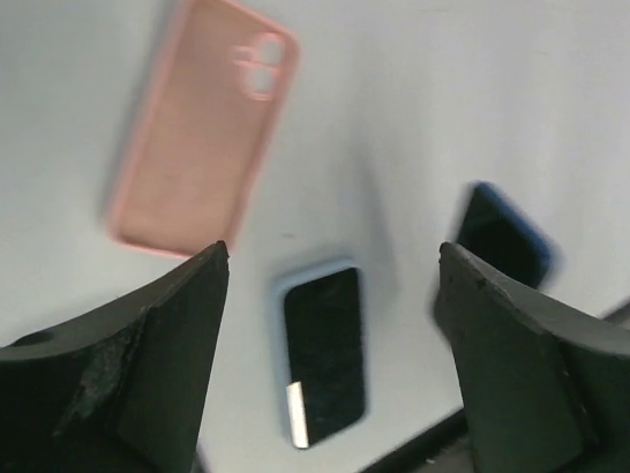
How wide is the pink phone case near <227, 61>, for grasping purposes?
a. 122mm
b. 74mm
b.

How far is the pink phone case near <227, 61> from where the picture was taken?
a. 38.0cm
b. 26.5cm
b.

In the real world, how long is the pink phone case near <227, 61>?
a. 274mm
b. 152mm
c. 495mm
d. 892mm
b.

